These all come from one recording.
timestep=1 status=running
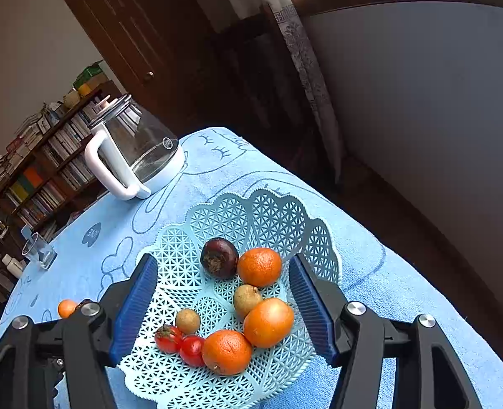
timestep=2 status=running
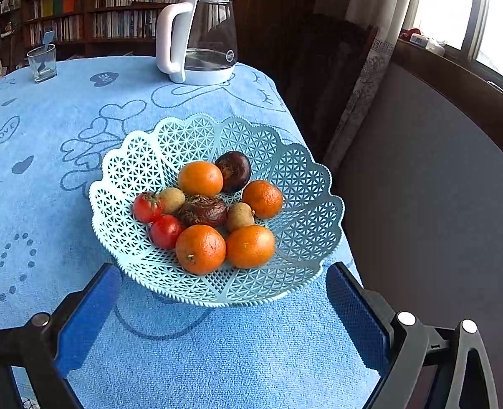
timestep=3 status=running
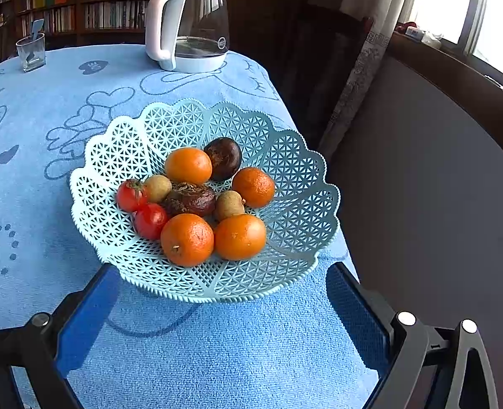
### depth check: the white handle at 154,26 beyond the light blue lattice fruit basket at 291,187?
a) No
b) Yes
b

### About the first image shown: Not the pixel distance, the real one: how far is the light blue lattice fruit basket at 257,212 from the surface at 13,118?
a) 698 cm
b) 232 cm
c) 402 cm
b

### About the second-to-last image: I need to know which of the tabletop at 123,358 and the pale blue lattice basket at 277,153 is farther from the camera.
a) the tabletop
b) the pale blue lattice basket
b

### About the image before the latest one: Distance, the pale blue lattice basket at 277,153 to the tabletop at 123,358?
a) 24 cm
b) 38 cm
a

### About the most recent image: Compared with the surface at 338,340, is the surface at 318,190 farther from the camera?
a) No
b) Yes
b

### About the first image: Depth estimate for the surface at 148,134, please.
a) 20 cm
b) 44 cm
b

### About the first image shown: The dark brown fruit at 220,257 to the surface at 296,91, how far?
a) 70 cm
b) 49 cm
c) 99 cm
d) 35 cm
c

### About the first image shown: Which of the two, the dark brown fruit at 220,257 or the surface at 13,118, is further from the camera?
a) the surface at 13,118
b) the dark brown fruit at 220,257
a

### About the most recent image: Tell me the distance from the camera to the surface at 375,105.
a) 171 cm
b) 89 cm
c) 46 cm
b

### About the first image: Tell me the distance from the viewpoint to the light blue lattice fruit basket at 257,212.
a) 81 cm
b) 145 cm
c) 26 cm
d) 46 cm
c

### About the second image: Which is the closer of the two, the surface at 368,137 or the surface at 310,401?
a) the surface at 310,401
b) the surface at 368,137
a

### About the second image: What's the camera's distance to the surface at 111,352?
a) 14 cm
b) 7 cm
a

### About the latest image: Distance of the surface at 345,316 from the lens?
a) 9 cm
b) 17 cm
a

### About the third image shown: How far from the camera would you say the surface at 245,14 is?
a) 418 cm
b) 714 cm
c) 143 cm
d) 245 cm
c

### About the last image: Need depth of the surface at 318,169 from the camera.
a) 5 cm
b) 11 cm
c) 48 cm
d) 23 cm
d

